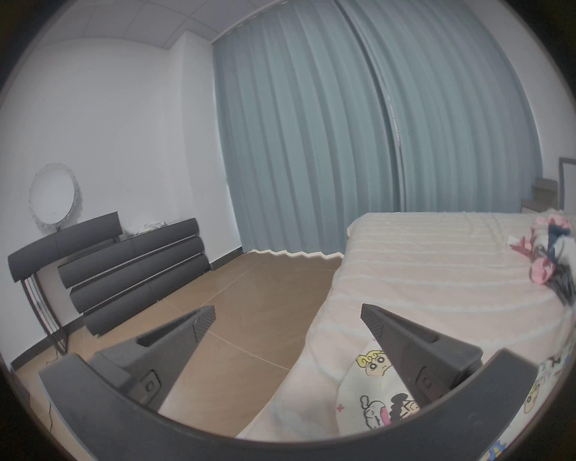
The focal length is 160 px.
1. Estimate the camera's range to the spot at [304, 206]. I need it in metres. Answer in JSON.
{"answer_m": 1.38}
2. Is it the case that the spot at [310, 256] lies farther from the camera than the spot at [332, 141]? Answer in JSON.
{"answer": true}
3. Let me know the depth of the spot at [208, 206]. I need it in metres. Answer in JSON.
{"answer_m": 1.42}
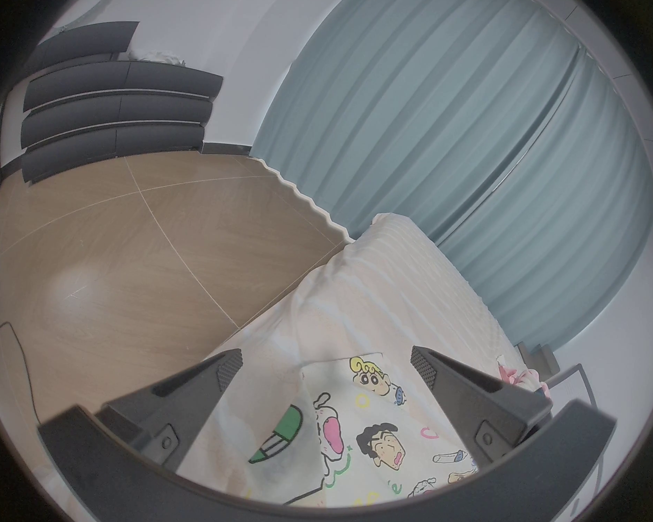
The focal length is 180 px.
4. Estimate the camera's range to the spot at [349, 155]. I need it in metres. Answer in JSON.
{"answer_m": 1.13}
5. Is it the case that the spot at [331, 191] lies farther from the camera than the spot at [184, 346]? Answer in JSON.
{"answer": true}
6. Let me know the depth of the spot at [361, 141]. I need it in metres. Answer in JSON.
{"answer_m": 1.06}
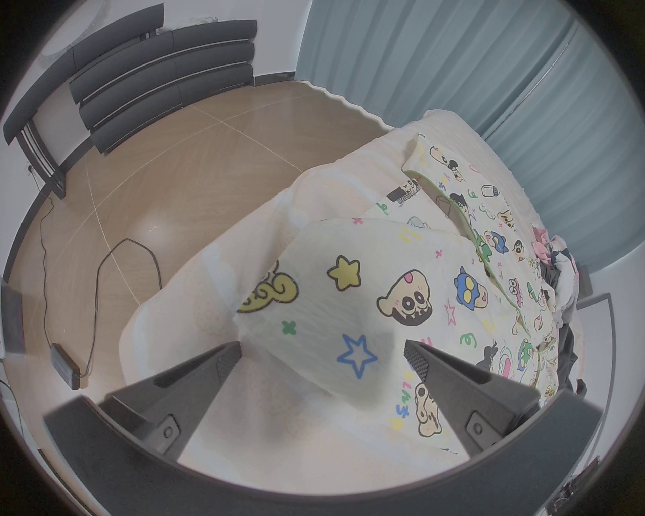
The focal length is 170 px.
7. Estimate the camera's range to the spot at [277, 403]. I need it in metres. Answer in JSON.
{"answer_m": 0.08}
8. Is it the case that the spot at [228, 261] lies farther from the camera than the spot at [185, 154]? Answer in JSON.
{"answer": false}
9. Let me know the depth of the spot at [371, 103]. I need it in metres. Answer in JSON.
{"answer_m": 1.11}
